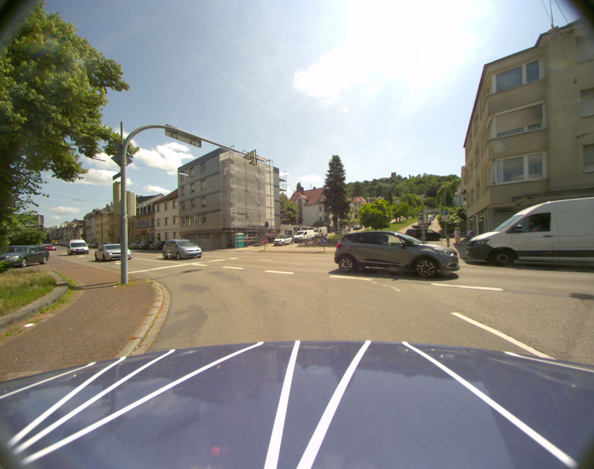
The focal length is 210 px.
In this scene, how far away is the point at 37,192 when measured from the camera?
876cm

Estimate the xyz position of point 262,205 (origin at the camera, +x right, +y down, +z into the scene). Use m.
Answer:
(-6.02, -5.35, 35.65)

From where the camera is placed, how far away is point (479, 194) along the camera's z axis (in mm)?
19219

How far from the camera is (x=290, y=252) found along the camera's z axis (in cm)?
1940

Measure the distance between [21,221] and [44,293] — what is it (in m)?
5.74

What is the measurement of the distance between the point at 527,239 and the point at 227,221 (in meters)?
29.6

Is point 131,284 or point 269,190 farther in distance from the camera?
point 269,190

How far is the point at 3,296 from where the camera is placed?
17.1 feet

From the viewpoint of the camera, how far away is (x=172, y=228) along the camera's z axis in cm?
4093

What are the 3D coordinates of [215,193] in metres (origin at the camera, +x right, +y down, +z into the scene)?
(-12.37, -6.44, 31.07)

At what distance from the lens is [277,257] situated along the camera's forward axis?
53.1ft

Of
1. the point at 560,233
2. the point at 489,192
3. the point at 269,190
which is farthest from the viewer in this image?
the point at 269,190

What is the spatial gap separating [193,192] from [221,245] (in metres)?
10.7

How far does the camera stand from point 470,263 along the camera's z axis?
33.1 ft

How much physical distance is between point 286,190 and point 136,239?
42.8 m

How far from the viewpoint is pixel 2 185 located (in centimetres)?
820

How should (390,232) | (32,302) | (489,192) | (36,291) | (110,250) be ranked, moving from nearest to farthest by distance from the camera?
(32,302) → (36,291) → (489,192) → (110,250) → (390,232)

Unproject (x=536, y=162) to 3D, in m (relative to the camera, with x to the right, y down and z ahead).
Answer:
(15.98, -4.99, 13.98)

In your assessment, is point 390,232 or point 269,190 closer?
point 269,190

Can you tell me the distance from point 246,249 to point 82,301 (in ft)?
73.6

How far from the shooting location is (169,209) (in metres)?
41.5

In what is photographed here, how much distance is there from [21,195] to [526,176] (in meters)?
25.9

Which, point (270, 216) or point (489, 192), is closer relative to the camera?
point (489, 192)
